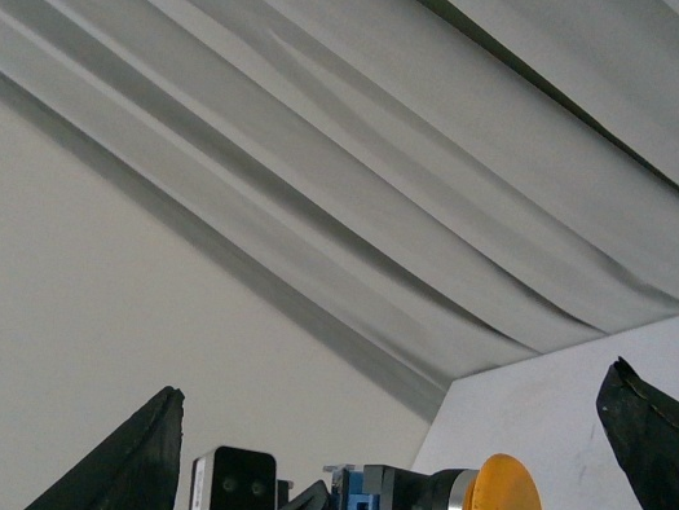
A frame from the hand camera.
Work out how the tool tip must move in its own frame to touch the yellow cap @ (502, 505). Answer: right by 0.043 meters, down by 0.066 meters, forward by 0.021 meters
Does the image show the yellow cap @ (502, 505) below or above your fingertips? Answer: below
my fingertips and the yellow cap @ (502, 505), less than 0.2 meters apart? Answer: yes
